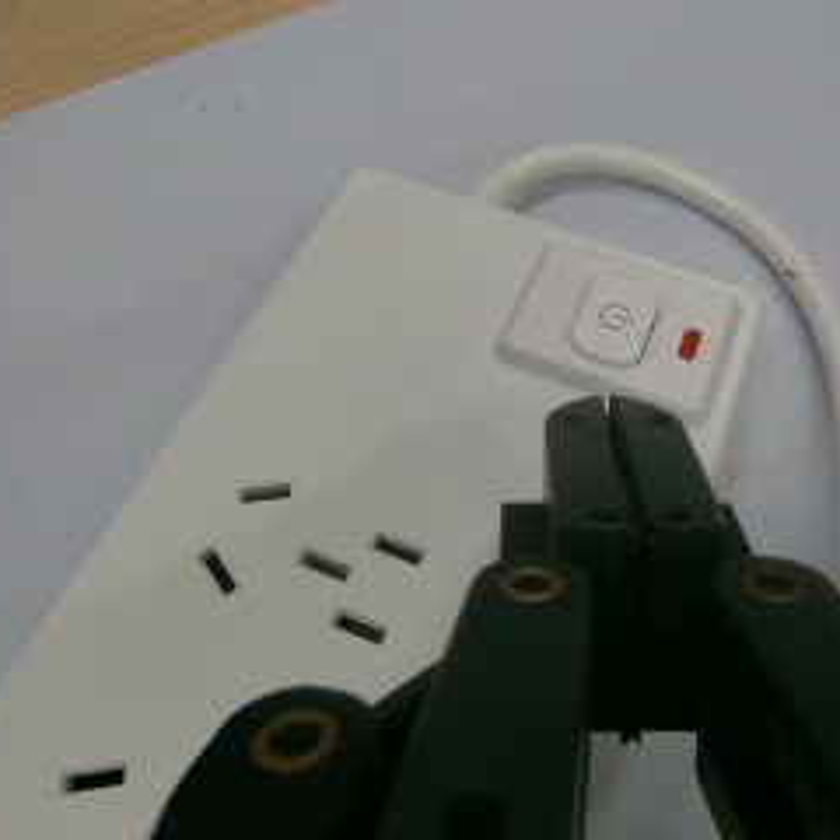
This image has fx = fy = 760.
Q: If the arm picks up the power switch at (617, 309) and sets it down on the white power strip, is its sideways motion in the image leftward?
A: Yes.
Q: To switch this shot from landscape to portrait, suppose you rotate it a quarter turn to the right, clockwise. Would the white power strip then sit above or below the power switch?
A: Above.
